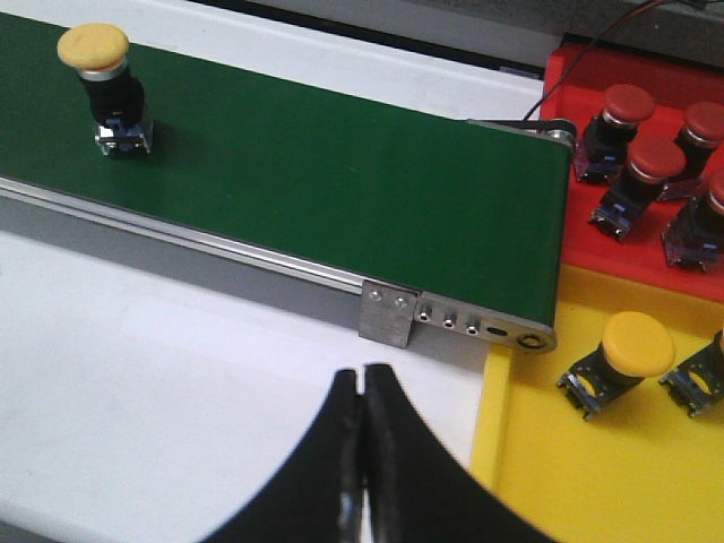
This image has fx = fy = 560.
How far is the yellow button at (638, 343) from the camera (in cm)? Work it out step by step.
Physical span ~ 3.7 cm
Edge pixels: (602, 343), (673, 343)
Span in the image = 673 - 602 = 71 px
Depth = focal length * physical span / span in the image = 560 * 3.7 / 71 = 29.2 cm
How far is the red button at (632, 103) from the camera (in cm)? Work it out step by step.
Physical span ~ 3.5 cm
Edge pixels: (604, 103), (654, 103)
Span in the image = 654 - 604 = 50 px
Depth = focal length * physical span / span in the image = 560 * 3.5 / 50 = 39.2 cm
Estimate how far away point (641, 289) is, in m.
0.379
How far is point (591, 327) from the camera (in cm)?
39.0
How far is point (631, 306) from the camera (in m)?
0.389
